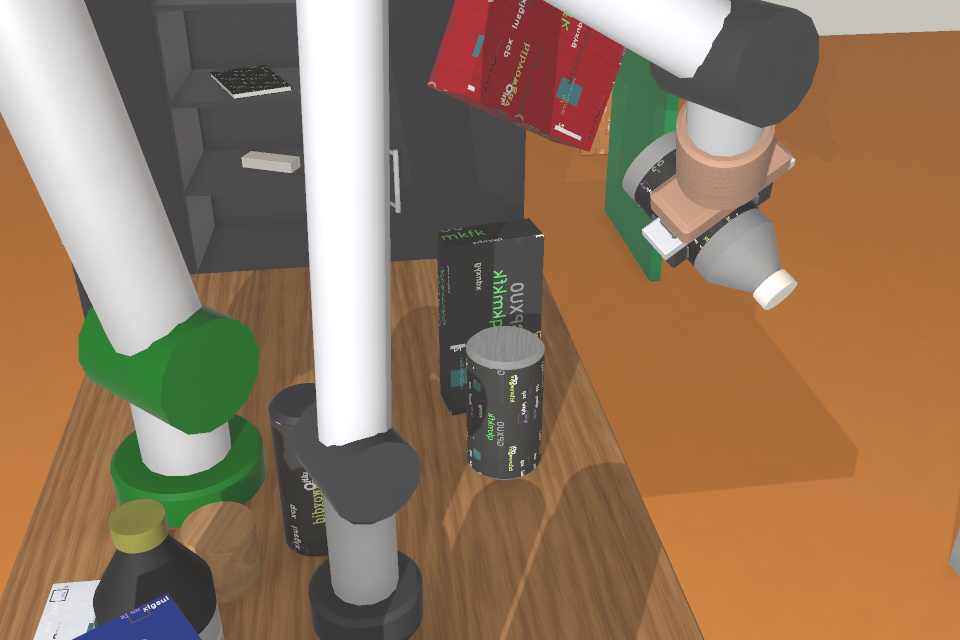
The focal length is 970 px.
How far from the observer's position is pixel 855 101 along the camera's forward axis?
428.6cm

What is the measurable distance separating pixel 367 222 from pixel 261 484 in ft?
1.231

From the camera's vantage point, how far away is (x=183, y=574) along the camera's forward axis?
551mm

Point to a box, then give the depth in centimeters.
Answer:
(484, 291), 87.4 centimeters

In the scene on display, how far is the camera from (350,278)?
0.552 metres

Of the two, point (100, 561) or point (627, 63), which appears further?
point (627, 63)

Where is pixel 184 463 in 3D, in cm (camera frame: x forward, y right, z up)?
(79.2, -24.0, -11.7)

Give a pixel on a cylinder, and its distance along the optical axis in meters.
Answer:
(226, 547), 0.700 meters

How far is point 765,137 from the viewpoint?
591mm

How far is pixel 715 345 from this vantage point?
2.501 meters

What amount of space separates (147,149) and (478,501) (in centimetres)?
156.3

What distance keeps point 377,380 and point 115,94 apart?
26.2 cm

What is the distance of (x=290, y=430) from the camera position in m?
0.701

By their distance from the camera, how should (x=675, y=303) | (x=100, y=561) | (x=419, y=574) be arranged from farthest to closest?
1. (x=675, y=303)
2. (x=100, y=561)
3. (x=419, y=574)

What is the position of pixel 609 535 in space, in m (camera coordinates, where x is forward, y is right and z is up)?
(0.787, 0.105, -0.174)

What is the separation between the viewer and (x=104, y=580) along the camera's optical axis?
55.0cm

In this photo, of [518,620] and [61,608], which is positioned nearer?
[61,608]

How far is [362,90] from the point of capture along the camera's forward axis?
1.652 ft

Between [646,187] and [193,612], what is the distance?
1.424 ft
